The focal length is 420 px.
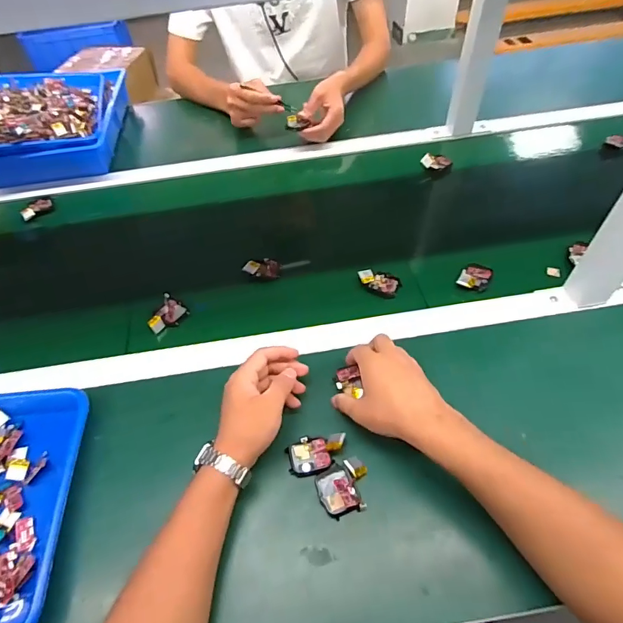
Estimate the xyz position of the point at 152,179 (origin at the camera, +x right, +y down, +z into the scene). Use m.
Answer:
(-0.283, -0.233, 0.750)

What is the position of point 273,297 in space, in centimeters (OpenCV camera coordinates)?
(-5.6, -1.9, 61.6)

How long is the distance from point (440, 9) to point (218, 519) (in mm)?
2678

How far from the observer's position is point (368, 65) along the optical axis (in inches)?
34.24

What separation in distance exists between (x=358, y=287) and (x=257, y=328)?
15.6cm

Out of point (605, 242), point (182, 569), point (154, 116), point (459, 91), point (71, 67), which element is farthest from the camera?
point (71, 67)

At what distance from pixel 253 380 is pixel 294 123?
548 mm

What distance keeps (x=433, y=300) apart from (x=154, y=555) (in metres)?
0.443

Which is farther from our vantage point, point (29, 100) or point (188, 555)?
point (29, 100)

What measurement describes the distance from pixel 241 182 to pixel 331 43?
17.51 inches

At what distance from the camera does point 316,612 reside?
1.226 feet

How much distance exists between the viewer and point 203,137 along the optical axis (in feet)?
3.465

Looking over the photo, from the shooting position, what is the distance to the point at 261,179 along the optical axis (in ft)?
2.733

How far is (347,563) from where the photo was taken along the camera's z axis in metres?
0.398

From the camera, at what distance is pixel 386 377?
1.372 ft

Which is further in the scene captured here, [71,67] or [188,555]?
[71,67]

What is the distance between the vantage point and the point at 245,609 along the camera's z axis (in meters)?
0.365

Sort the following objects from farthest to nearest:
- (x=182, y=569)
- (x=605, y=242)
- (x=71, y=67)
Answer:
(x=71, y=67), (x=605, y=242), (x=182, y=569)

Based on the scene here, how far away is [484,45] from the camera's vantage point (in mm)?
704

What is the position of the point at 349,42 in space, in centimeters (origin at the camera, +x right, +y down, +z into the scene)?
(9.3, -66.1, 106.9)

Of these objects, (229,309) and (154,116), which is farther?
(154,116)

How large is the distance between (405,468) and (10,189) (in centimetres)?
84.5

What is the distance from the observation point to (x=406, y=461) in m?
0.447
